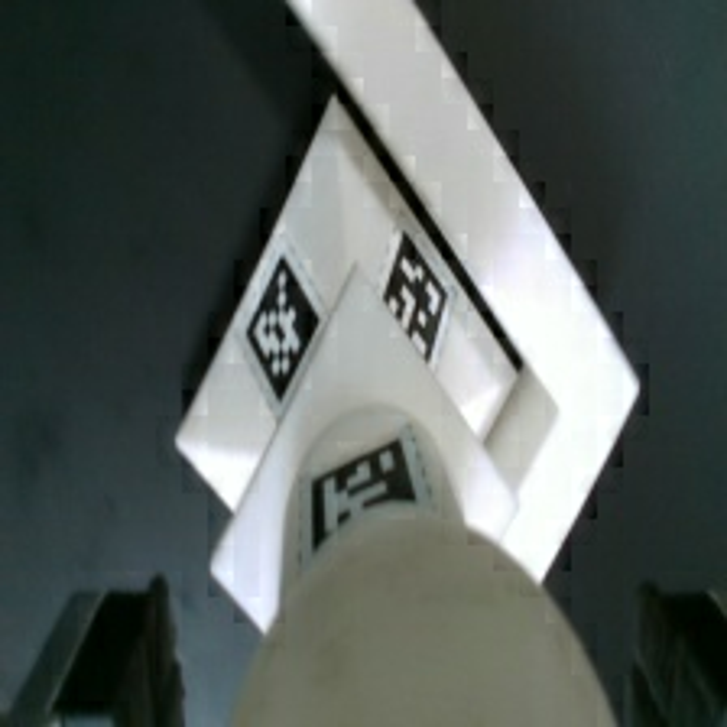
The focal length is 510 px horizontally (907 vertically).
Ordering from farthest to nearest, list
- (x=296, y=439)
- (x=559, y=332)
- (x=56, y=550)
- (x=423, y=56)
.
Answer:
1. (x=56, y=550)
2. (x=559, y=332)
3. (x=423, y=56)
4. (x=296, y=439)

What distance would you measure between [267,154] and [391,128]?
0.160ft

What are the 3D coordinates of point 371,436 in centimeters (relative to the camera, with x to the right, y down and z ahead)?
(0.1, 1.0, 11.7)

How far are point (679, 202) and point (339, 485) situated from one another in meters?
0.160

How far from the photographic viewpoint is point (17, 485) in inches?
7.14

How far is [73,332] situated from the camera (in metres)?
0.176

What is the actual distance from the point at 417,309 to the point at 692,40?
0.118 metres

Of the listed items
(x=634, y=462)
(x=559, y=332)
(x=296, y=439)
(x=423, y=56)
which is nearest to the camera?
(x=296, y=439)

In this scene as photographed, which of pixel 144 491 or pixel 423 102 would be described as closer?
pixel 423 102

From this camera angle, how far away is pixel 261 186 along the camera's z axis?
176 mm

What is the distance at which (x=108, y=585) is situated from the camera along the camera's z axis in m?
0.191

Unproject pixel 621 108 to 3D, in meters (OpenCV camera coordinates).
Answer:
(0.092, -0.051, 0.188)

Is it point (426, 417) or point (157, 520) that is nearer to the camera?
point (426, 417)

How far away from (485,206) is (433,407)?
0.153 feet

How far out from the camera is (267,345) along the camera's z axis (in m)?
0.168

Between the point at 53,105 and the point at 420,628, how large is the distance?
16.2 cm

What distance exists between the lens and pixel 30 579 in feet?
0.614

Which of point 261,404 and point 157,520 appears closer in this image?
point 261,404

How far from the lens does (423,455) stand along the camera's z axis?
10.8 centimetres

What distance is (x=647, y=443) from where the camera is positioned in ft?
0.689

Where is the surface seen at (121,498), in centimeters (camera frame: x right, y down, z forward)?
(-9.0, 2.9, 18.7)

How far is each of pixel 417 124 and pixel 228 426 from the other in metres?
0.083

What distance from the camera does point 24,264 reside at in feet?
0.559
